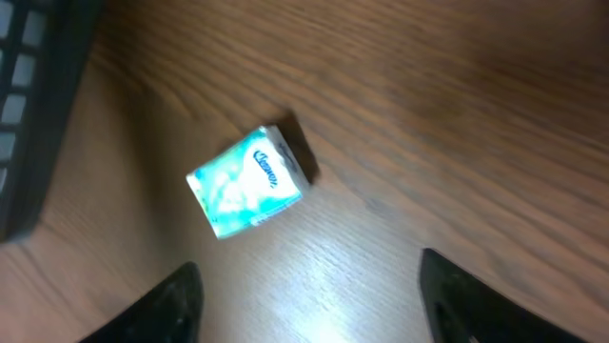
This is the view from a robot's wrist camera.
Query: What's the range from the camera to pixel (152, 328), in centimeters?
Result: Approx. 6.6 centimeters
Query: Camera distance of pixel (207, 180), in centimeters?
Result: Approx. 21.9 centimeters
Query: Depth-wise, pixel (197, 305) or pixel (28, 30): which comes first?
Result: Pixel (197, 305)
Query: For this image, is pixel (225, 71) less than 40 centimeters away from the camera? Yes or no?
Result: Yes
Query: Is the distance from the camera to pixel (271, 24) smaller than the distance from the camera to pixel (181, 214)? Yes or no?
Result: Yes
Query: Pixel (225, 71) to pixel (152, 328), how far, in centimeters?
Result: Approx. 21.4 centimeters
